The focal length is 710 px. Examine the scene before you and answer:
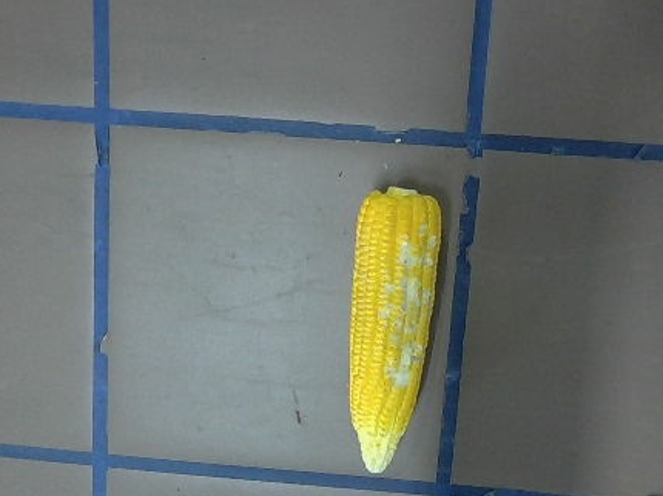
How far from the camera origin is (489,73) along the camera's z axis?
0.444 metres

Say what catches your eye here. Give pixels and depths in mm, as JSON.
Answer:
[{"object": "corn", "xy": [392, 350], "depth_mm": 431}]

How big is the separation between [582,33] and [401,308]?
0.669 ft

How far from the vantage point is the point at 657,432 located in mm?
471

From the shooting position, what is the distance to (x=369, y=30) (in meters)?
0.448

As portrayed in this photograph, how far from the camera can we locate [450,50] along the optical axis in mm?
445

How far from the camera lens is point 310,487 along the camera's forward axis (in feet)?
1.651

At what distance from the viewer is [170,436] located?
0.507 m

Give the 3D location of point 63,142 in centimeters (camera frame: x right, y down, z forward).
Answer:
(-17.6, -6.9, 47.9)

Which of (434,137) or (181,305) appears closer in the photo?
(434,137)

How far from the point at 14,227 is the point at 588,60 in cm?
39.1

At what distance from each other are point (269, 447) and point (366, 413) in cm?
9.3

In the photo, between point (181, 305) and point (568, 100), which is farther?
point (181, 305)

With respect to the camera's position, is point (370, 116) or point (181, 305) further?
point (181, 305)

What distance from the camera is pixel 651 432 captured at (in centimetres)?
47.2

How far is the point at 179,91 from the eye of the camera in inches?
18.35

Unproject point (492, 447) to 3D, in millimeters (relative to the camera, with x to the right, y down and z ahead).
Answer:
(111, 138, 485)

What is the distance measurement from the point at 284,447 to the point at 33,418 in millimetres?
180
